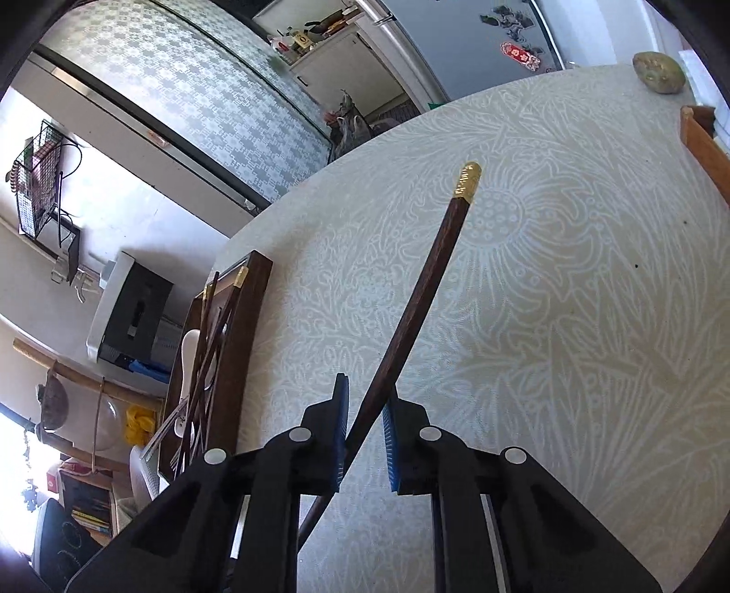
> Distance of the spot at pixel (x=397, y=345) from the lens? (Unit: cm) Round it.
10 cm
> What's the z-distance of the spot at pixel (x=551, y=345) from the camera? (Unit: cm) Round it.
11 cm
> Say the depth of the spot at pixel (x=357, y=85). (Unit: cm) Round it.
150 cm
